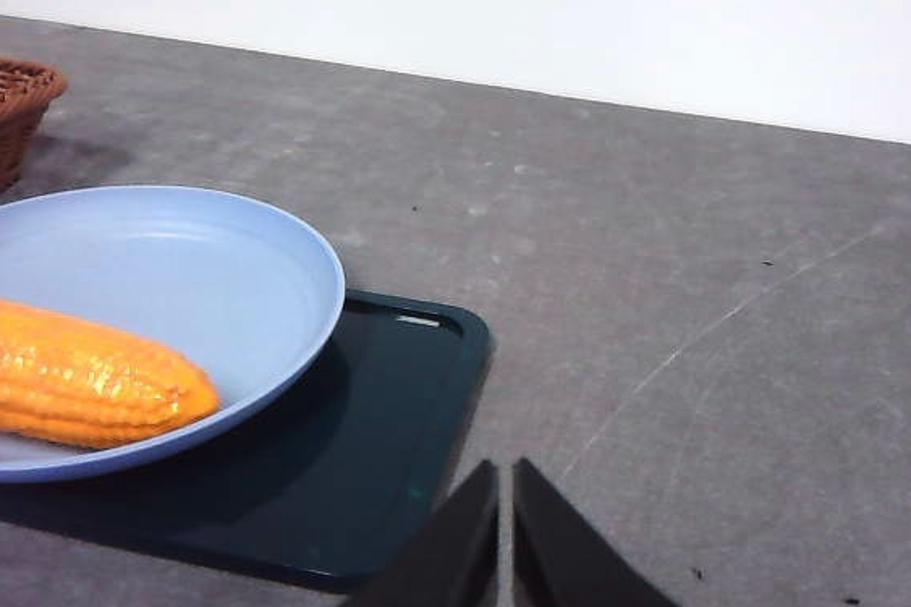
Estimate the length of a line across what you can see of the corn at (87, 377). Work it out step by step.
Real span ≈ 4.2 cm
Opposite edges: (71, 444), (101, 326)
Apparent span = √((101 − 71)² + (444 − 326)²) = 122 px
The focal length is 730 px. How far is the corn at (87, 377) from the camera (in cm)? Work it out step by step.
Depth = focal length × real span / apparent span = 730 × 4.2 / 122 = 25.1 cm
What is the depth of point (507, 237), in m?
0.45
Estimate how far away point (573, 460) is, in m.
0.29
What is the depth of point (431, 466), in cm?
27.8
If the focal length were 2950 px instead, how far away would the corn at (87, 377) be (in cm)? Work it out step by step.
Depth = focal length × real span / apparent span = 2950 × 4.2 / 122 = 101.6 cm
